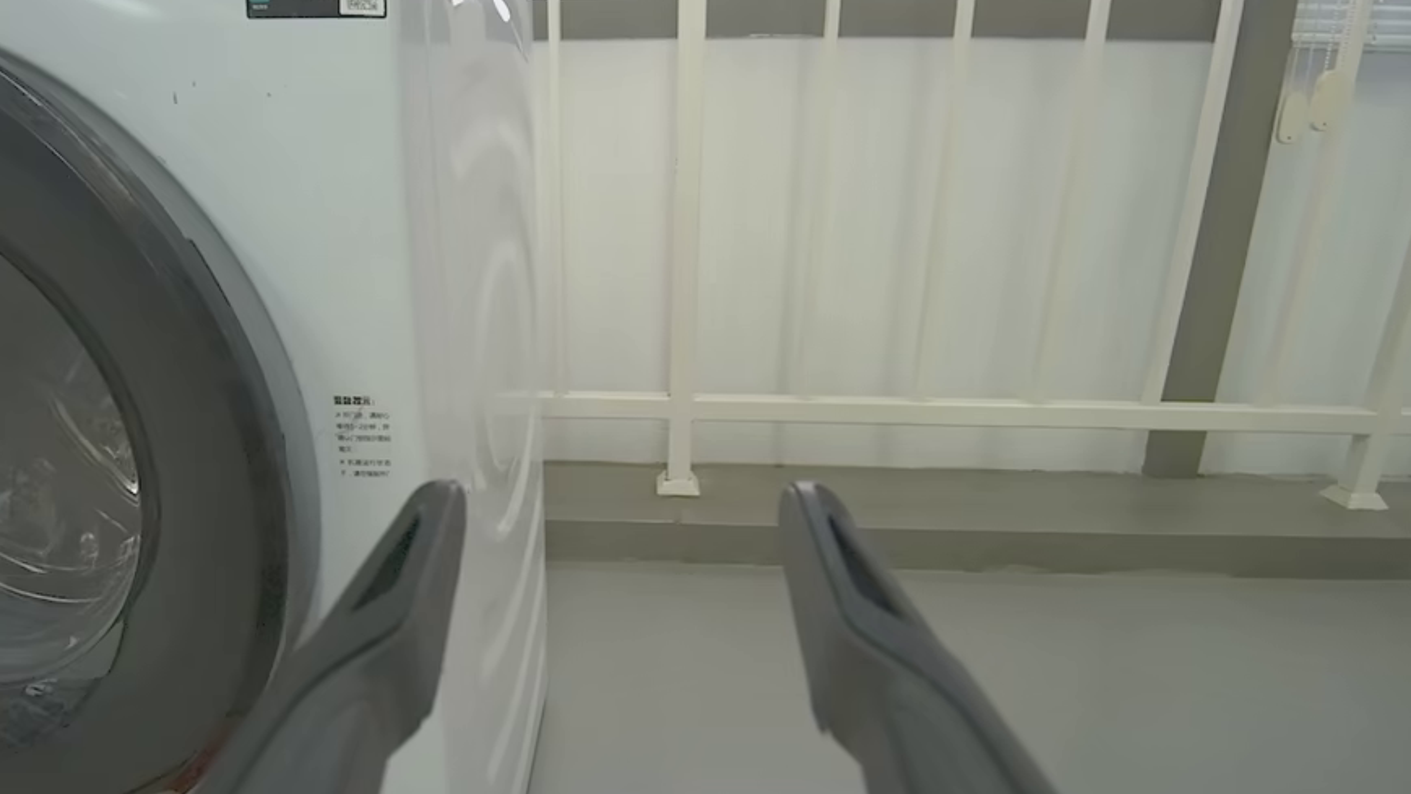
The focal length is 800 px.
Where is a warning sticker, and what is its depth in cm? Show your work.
Position in the image: (362, 427)
Edges: (362, 395), (362, 478)
Span in the image = 478 - 395 = 83 px
True span ≈ 4.6 cm
Depth = focal length × true span / span in the image = 800 × 4.6 / 83 = 44.3 cm
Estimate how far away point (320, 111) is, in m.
0.379
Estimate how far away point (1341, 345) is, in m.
1.179
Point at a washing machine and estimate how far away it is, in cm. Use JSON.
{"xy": [46, 111], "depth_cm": 34.9}
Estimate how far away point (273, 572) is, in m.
0.400
